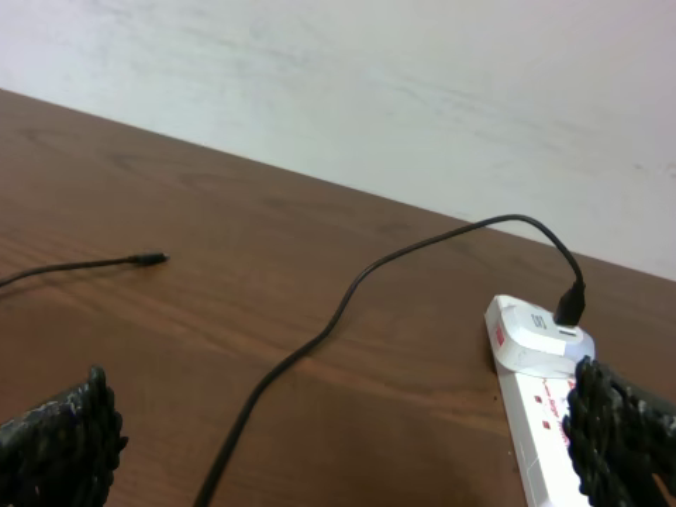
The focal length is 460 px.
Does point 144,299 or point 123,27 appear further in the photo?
point 123,27

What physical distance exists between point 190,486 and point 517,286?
379mm

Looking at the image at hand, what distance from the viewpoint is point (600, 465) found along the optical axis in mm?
81

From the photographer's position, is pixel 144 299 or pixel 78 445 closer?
pixel 78 445

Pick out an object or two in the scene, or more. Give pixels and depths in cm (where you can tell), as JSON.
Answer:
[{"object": "strip", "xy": [537, 387], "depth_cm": 33.3}, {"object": "cable", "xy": [316, 344]}]

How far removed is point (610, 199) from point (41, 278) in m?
0.627

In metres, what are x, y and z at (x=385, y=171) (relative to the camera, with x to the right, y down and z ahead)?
(0.062, -0.109, 0.604)

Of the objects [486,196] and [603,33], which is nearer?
[603,33]

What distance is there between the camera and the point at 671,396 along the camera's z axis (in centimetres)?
39.2

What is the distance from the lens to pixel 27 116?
22.50 inches

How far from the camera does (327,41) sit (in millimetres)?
534

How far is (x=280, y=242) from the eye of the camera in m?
0.459

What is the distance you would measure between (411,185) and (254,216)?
9.01 inches

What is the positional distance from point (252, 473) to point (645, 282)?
0.543 meters

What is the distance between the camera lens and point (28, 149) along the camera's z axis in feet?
1.648

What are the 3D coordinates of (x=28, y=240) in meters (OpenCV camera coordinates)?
(-0.258, -0.011, 0.376)

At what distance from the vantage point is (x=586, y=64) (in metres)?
0.513

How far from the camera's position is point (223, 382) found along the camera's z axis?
0.299m
